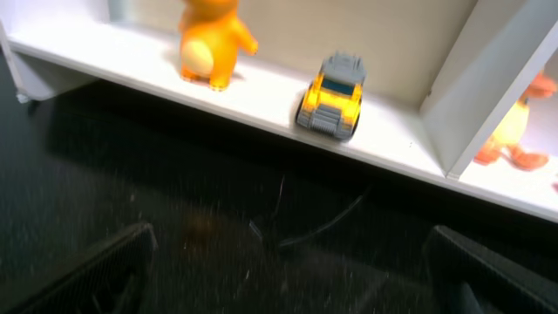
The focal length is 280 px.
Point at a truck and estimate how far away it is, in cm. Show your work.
Location: (331, 96)
Opposite edges: (310, 84), (361, 103)
Apparent size = √((361 − 310)² + (103 − 84)²) = 54 px
Actual size ≈ 5.4 cm
Depth = focal length × actual size ÷ apparent size = 280 × 5.4 ÷ 54 = 28.0 cm
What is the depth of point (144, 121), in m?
0.424
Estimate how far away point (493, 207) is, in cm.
40.8
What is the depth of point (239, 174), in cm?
36.7
